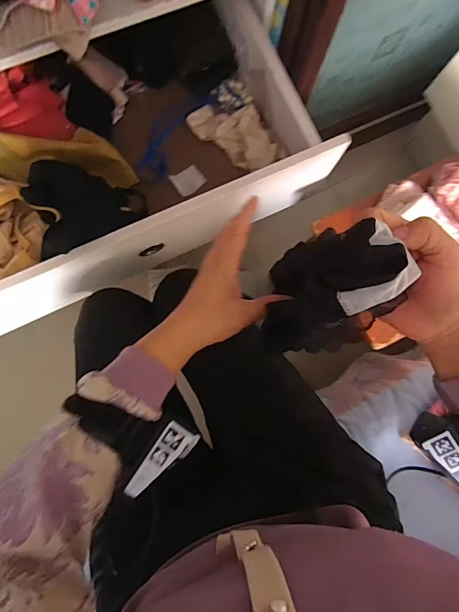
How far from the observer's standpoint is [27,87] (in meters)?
0.567

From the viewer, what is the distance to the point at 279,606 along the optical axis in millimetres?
201

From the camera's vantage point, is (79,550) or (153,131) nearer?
(79,550)

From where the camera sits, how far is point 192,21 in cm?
64.8

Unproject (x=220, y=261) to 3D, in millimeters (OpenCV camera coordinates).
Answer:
(-8, -42, 359)

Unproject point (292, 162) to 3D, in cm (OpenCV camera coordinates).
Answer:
(9.0, -20.1, 52.8)

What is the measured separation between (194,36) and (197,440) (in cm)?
67.6

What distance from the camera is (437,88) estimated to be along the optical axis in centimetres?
71.8

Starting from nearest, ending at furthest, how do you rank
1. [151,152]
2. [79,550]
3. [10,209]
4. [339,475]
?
[79,550] < [339,475] < [10,209] < [151,152]

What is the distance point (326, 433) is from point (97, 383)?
0.274 metres

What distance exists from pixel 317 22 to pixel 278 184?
21.5 cm

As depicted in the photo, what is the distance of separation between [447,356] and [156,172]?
1.746 feet

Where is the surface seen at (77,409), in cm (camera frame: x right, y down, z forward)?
(-12.1, 8.3, 31.2)

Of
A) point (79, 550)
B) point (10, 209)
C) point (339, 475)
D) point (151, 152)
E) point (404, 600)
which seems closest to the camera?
point (404, 600)

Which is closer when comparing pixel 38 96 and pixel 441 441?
pixel 441 441

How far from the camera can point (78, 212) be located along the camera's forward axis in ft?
1.821

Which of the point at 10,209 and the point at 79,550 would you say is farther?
the point at 10,209

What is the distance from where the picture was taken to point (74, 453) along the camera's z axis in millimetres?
290

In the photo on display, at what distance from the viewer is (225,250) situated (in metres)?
0.360

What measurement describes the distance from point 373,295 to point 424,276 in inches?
1.95

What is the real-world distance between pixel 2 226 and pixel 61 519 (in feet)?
1.350

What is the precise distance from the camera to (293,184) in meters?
0.583

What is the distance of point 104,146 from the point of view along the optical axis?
1.982 ft
